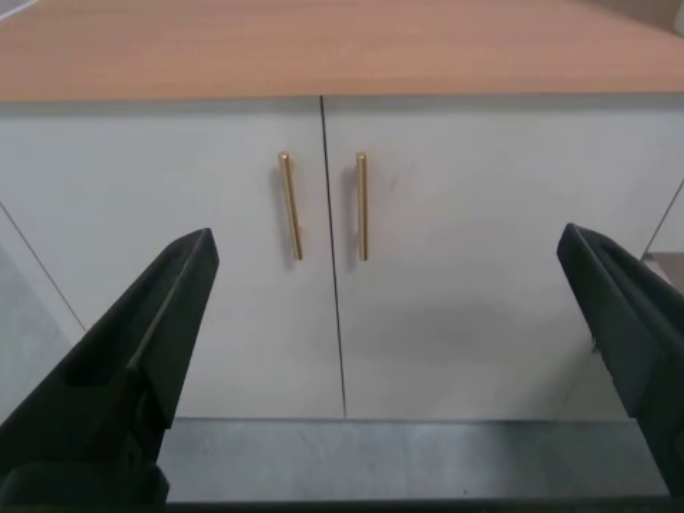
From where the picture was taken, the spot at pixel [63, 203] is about 0.54 m away.
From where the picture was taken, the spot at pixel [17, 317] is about 0.62 m away.
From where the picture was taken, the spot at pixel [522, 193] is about 0.52 m away.
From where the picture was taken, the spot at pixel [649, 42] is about 0.49 m away.
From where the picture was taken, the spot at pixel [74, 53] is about 0.48 m away.
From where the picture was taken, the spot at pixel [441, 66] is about 0.43 m away.
